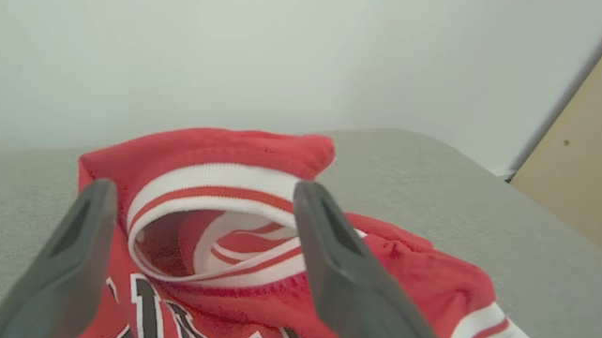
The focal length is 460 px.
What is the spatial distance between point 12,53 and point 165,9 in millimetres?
171

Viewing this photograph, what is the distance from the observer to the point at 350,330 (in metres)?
0.081

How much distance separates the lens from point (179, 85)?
0.548 metres

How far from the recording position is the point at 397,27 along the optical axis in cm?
73.9

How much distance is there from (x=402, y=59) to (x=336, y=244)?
0.745 metres

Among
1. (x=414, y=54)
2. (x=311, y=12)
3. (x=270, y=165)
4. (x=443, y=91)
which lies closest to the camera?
(x=270, y=165)

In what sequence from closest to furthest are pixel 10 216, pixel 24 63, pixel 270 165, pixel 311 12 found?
pixel 270 165, pixel 10 216, pixel 24 63, pixel 311 12

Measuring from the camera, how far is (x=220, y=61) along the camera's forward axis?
56.9 centimetres

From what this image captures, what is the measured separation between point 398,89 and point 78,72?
556 mm

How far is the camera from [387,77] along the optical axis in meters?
0.797

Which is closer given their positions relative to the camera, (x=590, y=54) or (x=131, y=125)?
(x=131, y=125)

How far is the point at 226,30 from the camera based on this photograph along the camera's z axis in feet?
1.800

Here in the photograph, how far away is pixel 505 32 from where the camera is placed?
3.068 ft

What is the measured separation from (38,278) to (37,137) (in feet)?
1.528

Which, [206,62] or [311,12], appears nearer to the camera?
[206,62]

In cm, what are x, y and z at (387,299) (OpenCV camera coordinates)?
(1.4, 2.1, 7.8)

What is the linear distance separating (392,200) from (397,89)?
0.426 metres

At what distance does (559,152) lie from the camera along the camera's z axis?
1.141 metres

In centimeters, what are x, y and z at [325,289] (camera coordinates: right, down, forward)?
(0.5, 2.3, 8.7)

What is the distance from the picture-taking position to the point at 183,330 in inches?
6.76

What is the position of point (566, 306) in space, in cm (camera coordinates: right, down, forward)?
(21.0, 11.2, 40.9)

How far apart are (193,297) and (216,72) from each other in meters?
0.432

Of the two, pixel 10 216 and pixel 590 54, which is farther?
pixel 590 54
